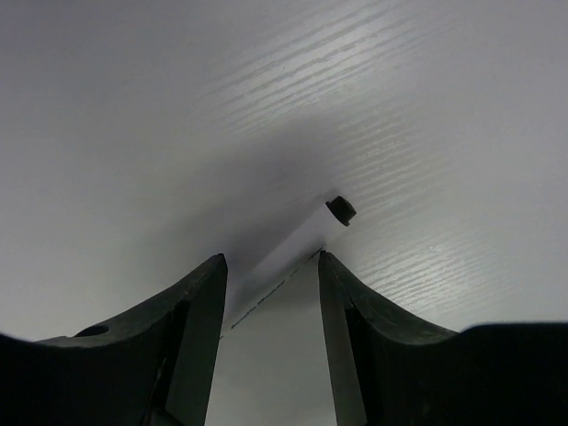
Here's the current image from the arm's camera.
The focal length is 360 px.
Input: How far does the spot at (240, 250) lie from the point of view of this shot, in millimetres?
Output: 157
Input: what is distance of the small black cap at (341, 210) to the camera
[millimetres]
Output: 150
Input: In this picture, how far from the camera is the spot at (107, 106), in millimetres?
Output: 145
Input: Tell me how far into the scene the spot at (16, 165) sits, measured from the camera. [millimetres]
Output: 151
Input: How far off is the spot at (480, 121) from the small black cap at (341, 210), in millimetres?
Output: 65
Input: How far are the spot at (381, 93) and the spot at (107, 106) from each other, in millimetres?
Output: 109
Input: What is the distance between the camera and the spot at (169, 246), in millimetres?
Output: 158
